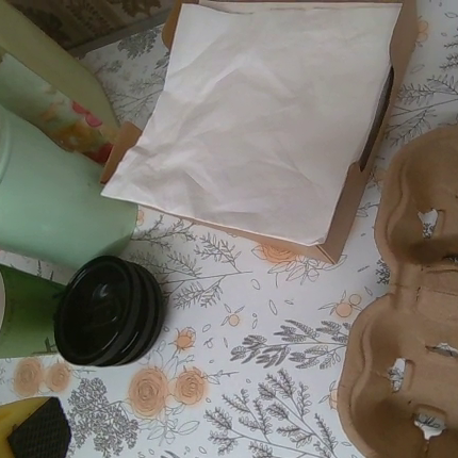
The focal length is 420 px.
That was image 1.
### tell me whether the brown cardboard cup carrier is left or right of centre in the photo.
Right.

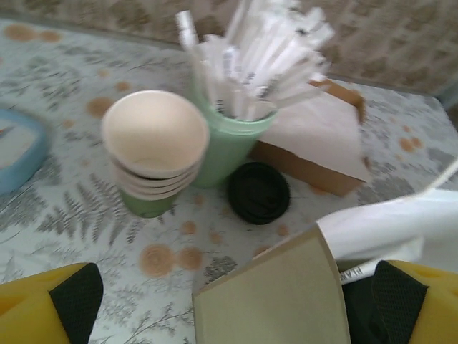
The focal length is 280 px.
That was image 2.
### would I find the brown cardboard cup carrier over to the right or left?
Right.

